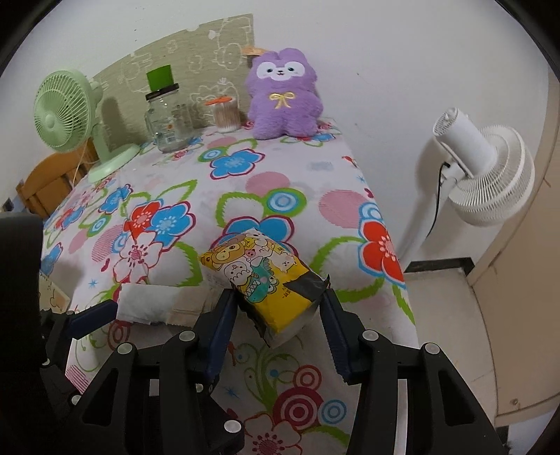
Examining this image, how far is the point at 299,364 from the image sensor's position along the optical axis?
0.394 ft

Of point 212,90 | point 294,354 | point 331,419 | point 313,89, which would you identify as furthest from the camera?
point 212,90

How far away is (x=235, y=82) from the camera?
0.40 metres

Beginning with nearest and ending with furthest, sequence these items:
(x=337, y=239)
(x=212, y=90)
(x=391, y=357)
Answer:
(x=391, y=357) < (x=337, y=239) < (x=212, y=90)

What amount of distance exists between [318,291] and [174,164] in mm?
346

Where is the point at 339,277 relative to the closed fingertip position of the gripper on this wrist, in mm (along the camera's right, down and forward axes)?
(47, -7, 32)

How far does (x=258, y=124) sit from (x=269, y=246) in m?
0.30

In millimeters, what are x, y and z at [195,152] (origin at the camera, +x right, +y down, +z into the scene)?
(-155, -164, 361)

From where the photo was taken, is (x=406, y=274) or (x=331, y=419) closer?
(x=331, y=419)

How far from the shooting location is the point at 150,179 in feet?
1.04

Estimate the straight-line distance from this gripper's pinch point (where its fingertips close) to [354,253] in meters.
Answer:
0.08

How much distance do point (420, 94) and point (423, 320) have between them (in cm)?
91.3

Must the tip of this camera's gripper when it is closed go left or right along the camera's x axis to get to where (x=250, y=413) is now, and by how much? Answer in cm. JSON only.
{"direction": "left", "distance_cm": 1.8}

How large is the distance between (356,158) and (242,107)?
329 mm

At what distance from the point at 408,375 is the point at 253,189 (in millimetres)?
237

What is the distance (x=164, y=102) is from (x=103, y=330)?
0.40m

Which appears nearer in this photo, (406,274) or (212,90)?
(212,90)

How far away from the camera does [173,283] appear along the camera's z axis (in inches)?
6.67

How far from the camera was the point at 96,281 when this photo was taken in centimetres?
17.5

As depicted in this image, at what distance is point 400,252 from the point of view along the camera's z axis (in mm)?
799

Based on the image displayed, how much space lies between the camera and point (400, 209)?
64.5 cm

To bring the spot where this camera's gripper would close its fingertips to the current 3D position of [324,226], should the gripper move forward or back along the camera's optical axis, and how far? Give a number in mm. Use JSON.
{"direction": "forward", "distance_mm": 71}

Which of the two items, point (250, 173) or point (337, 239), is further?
point (250, 173)

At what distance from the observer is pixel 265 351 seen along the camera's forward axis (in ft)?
0.42

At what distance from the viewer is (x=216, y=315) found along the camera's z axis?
0.09 metres

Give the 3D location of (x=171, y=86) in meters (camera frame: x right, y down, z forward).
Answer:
(-0.206, -0.296, 0.300)

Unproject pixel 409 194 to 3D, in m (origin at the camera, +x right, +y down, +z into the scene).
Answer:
(0.426, -0.148, 0.598)
